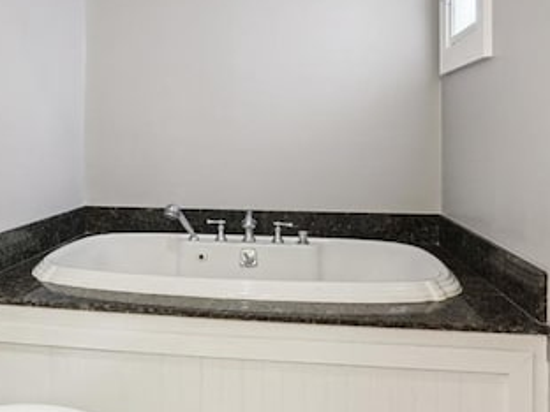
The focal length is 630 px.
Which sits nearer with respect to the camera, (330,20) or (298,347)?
(298,347)

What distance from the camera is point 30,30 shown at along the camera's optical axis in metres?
2.48

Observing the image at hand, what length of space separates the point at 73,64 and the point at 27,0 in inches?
21.0

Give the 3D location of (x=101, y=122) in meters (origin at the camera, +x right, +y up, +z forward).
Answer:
(-0.89, 0.43, 3.11)

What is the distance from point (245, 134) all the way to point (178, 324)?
134 cm

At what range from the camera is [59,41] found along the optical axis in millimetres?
2778

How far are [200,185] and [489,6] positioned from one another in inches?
60.8

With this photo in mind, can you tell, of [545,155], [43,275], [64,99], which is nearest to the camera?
[545,155]

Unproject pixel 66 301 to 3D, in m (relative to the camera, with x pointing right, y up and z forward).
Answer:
(-0.68, -0.31, 1.99)

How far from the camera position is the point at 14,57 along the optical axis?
7.76 feet

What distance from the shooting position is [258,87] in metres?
3.06

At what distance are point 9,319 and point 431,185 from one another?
2.01 m

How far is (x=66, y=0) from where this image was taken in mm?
2835

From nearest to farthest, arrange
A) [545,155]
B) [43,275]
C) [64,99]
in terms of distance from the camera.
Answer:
[545,155] → [43,275] → [64,99]

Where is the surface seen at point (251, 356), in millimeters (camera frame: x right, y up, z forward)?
(-81, -461, 1978)

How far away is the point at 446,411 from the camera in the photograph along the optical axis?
6.50 feet

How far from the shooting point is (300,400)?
2.00m

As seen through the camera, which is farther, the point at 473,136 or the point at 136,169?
the point at 136,169

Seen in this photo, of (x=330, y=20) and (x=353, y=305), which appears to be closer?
(x=353, y=305)

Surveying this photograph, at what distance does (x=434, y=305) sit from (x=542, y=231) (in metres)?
0.39

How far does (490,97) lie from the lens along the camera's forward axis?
232 centimetres

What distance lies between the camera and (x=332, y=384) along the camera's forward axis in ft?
6.51

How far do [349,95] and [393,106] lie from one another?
212mm
